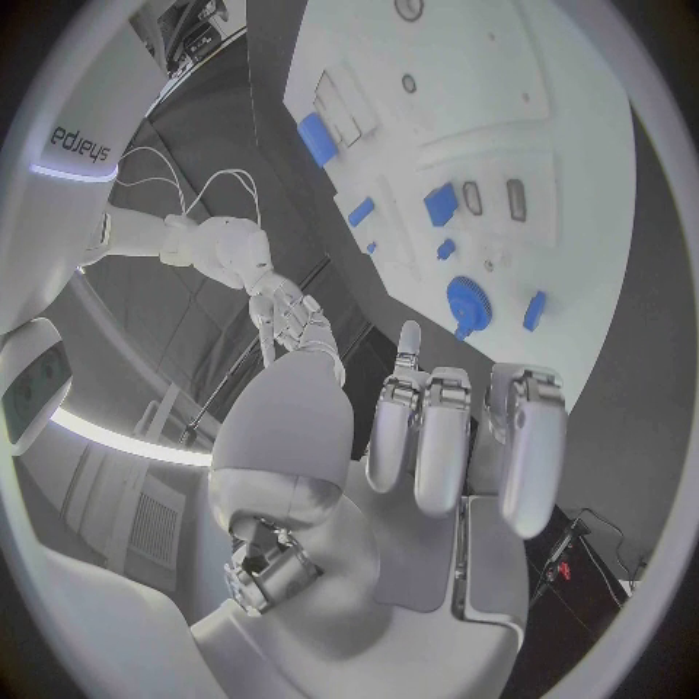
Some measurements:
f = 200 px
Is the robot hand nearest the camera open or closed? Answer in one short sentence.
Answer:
The hand is open.
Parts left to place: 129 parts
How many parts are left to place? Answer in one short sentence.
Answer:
There are 129 parts left to place.
Estimate how far from the lens the spot at pixel (436, 143) is. I need it in centimetres. Roughly is fine. Answer in a sentence.
Answer:
I'd estimate 11 cm.
Say how much deeper the spot at pixel (425, 277) sits than the gear seen at (466, 302). I need it in centimetres. Roughly is fine. Tell me briefly.
Answer:
Roughly 8 cm.
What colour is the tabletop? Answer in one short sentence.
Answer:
The tabletop is white.
Determine whether the spot at pixel (347, 332) is positioned at a distance of less than 200 cm from the camera. (yes/no)
Answer:
yes
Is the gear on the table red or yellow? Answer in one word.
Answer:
Blue
